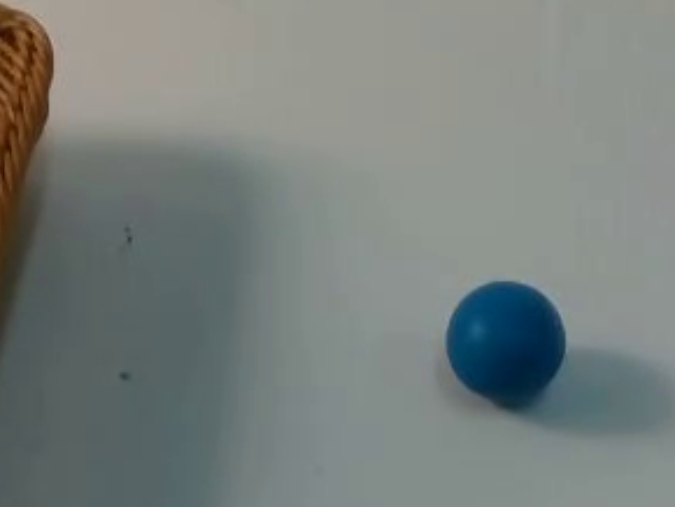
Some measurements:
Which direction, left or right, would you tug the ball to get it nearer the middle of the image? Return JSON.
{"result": "left"}

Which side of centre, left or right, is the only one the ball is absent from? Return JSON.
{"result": "left"}

